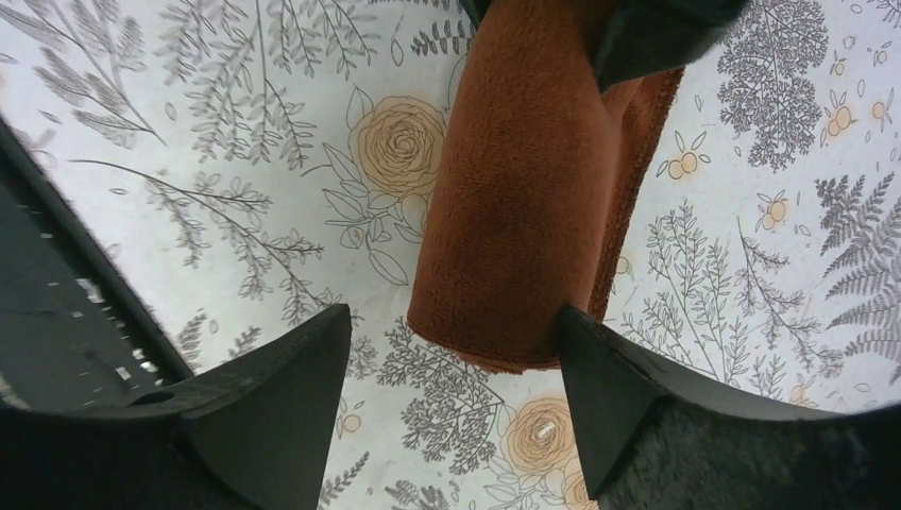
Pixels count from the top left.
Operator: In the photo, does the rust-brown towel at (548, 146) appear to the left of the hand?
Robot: no
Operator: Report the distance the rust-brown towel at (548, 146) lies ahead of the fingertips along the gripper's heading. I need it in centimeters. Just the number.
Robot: 3
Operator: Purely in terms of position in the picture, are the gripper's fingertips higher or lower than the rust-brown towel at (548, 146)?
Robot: lower
